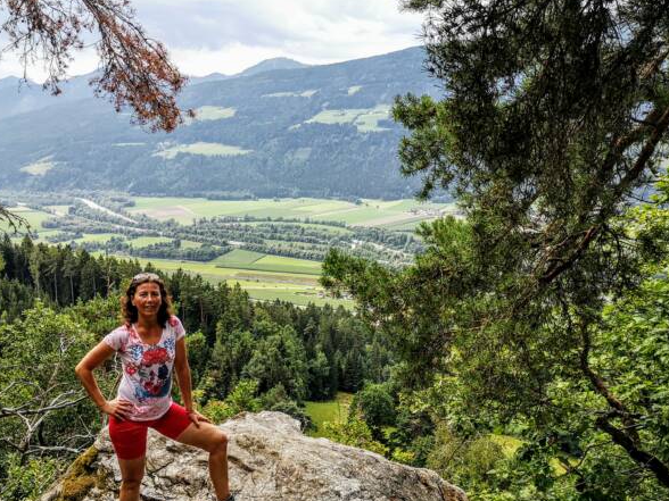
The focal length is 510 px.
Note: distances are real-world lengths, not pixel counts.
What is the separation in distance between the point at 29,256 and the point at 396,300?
7255cm

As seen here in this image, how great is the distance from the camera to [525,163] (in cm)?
463

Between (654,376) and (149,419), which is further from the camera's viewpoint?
(654,376)

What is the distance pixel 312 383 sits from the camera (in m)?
70.8

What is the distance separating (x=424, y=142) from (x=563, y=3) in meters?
2.61

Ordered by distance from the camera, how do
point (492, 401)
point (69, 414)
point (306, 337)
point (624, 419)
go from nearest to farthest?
point (492, 401)
point (624, 419)
point (69, 414)
point (306, 337)

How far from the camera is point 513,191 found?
4.99m

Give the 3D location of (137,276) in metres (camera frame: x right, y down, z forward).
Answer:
(-1.62, 0.22, 4.02)

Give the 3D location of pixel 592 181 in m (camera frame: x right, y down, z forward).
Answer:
(2.10, -0.57, 4.36)

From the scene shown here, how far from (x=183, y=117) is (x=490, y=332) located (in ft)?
12.4

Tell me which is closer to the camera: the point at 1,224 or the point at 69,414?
the point at 1,224

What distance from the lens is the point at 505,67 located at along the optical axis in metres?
4.14

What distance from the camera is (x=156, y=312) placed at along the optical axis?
389 cm

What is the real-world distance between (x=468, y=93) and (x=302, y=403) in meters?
62.7

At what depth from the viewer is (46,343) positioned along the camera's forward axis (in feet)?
52.2

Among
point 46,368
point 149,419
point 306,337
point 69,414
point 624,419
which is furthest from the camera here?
point 306,337

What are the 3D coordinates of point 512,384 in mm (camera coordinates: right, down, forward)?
(1899, 1450, 5614)

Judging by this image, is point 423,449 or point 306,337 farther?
point 306,337

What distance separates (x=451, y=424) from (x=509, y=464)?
1.30 metres

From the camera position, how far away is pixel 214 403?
23.5 m

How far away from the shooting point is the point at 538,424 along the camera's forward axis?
624cm

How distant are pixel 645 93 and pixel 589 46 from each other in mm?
568

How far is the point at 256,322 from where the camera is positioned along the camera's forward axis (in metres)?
69.1
